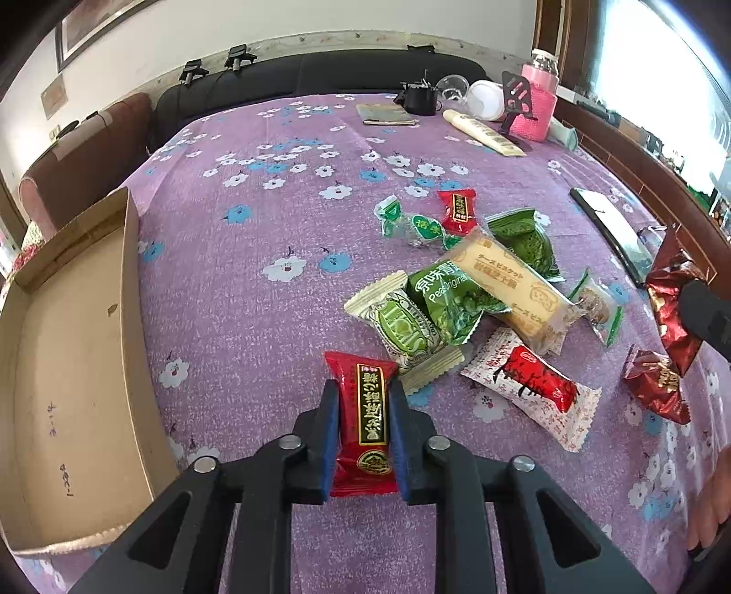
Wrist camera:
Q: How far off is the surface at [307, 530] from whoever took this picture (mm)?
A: 92 mm
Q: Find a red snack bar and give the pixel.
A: [366, 421]
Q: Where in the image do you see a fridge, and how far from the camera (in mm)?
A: not found
